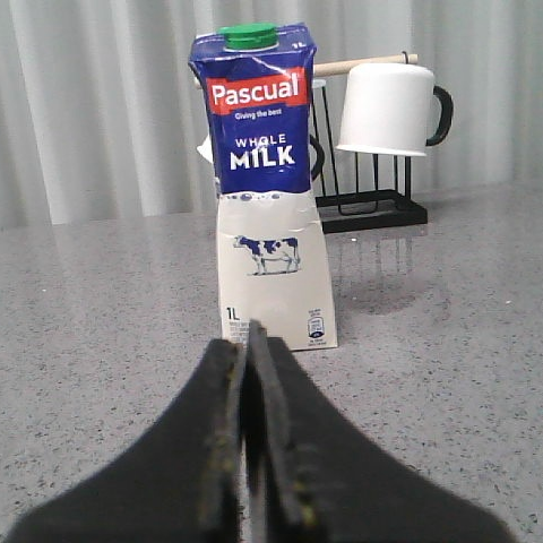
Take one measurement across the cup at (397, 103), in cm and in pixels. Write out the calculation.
Physical size ≈ 8.6 cm
Endpoints: (392, 154), (402, 65)
Apparent size = √((402 − 392)² + (154 − 65)²) = 90 px
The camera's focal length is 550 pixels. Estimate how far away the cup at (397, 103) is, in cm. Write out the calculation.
Distance = focal length × physical size / apparent size = 550 × 8.6 / 90 = 52.6 cm
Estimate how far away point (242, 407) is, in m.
0.11
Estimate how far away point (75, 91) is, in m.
0.74
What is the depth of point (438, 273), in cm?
47.3
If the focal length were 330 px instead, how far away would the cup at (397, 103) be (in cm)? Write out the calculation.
Distance = focal length × physical size / apparent size = 330 × 8.6 / 90 = 31.5 cm
